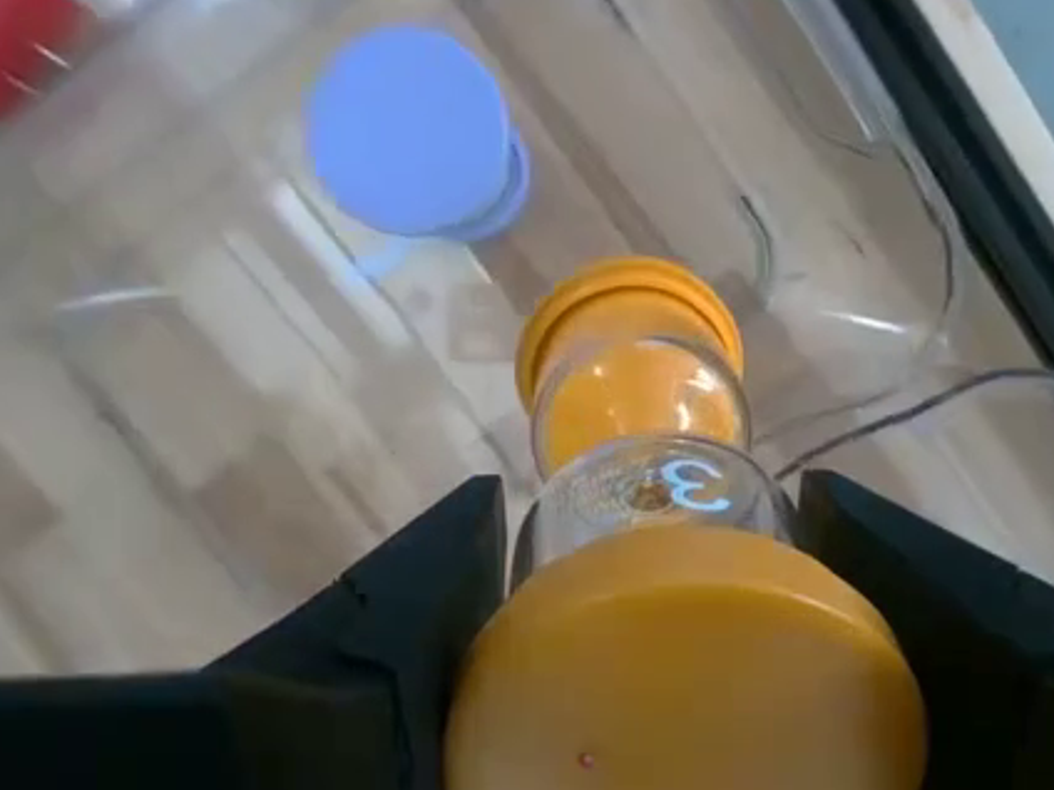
Q1. Trimming the image from the bottom edge upward, which of the orange-capped timer or the lavender cap at (408,130) stays visible longer?
A1. the lavender cap

Q2. If you listed the objects in the order a Hebrew reader scans a line, which comes last, the lavender cap at (408,130) or the orange-capped timer?
A2. the lavender cap

Q3. If this photo is mirrored horizontally, which side of the lavender cap at (408,130) will the orange-capped timer be on, right or left?
A3. left

